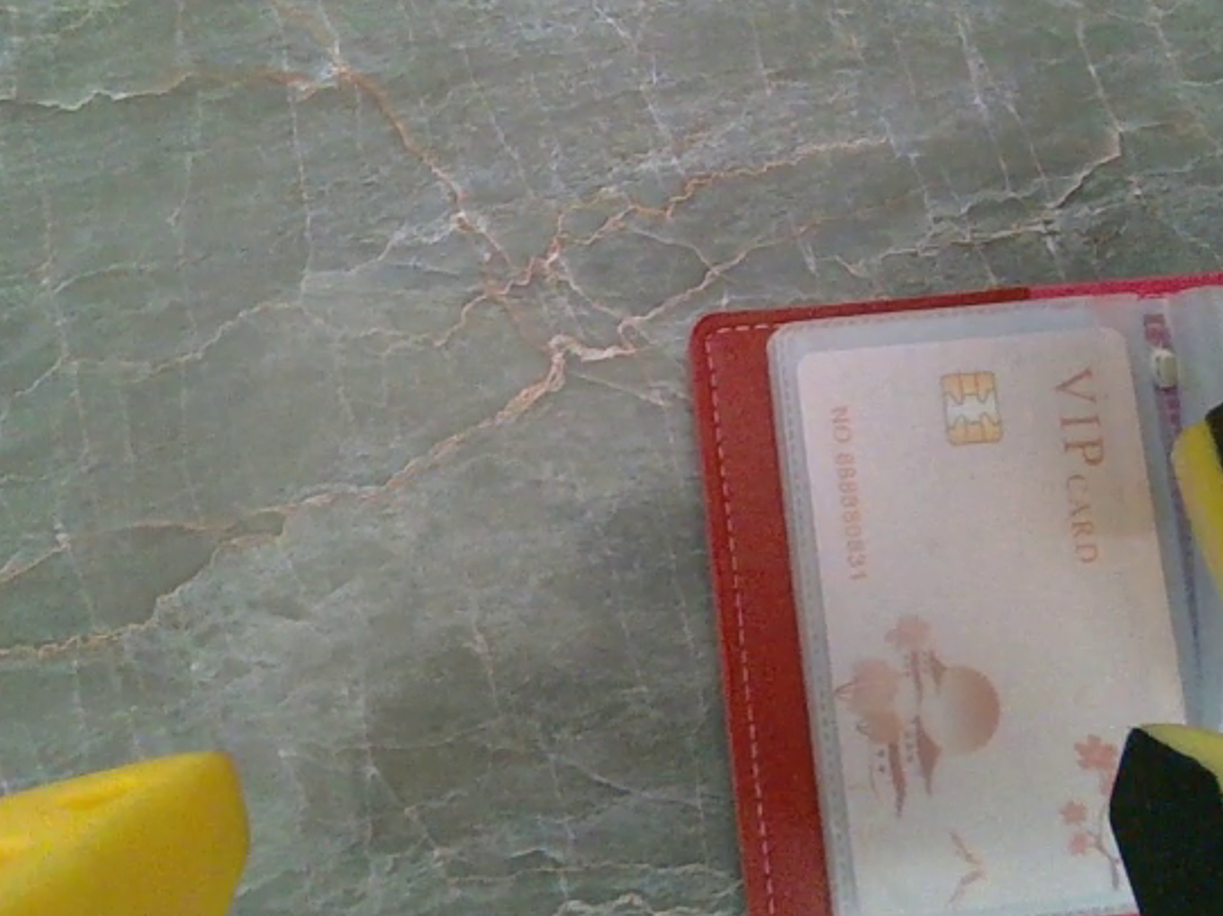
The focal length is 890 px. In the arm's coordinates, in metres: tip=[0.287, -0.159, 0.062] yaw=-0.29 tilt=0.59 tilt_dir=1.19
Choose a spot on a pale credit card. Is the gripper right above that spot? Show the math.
Pale credit card: at (989, 629)
Spot straight below the gripper: (661, 701)
Offset right in the image: about 0.051 m
Offset up in the image: about 0.011 m
Image right, in the arm's axes = (cos(yaw), sin(yaw)) = (cos(-0.29), sin(-0.29)) = (0.958, -0.286)
Image up, in the arm's axes = (-sin(yaw), cos(yaw)) = (0.286, 0.958)
Move = offset right * image right + offset up * image up = 0.051 * (0.958, -0.286) + 0.011 * (0.286, 0.958) = (0.052, -0.004) m
Goal = tip + move = (0.287, -0.159) + (0.052, -0.004) = (0.339, -0.163) m
Length of the move = sqrt(0.052^2 + (-0.004)^2) = 0.052 m
Lined up (within 0.02 m)? 0.052 >= 0.02, so no
